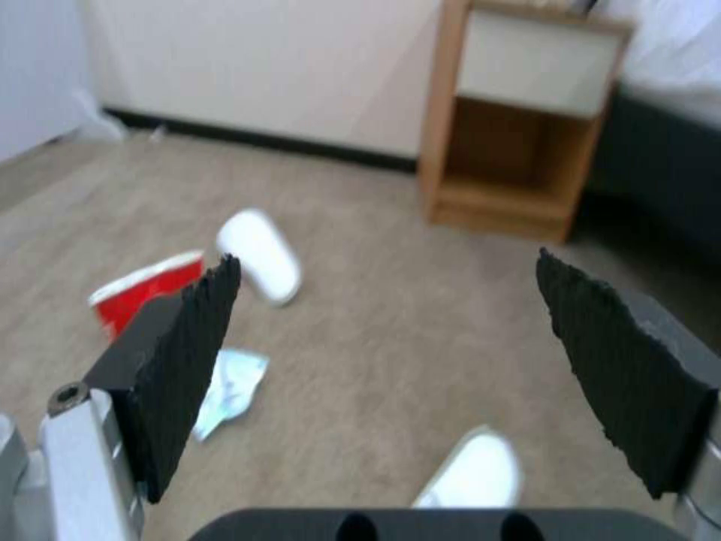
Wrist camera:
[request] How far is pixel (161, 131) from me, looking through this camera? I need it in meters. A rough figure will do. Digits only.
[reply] 1.24
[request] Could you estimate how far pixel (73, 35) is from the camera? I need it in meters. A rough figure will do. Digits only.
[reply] 1.11
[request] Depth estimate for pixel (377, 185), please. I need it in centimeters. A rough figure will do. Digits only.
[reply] 118
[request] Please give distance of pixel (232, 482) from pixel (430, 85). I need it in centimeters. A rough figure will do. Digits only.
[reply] 104
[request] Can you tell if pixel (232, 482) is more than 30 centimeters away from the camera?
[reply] Yes.
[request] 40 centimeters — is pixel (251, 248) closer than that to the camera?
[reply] No.
